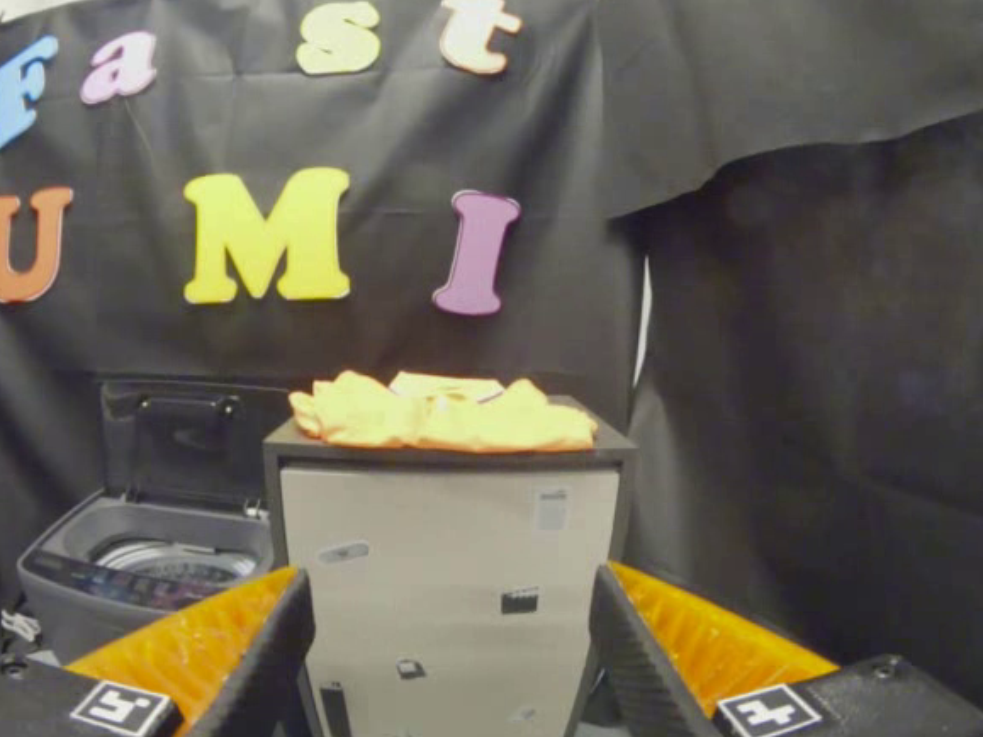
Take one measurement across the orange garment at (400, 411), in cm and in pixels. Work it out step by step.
True size ≈ 32.8 cm
Edge pixels: (292, 406), (592, 420)
Apparent size = √((592 - 292)² + (420 - 406)²) = 300 px
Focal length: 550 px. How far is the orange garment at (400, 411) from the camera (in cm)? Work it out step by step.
Depth = focal length · true size / apparent size = 550 · 32.8 / 300 = 60.1 cm
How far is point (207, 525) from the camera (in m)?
0.780
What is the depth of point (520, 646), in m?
0.617
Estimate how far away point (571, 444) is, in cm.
54.1
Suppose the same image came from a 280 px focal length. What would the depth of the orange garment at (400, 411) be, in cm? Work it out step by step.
Depth = focal length · true size / apparent size = 280 · 32.8 / 300 = 30.6 cm
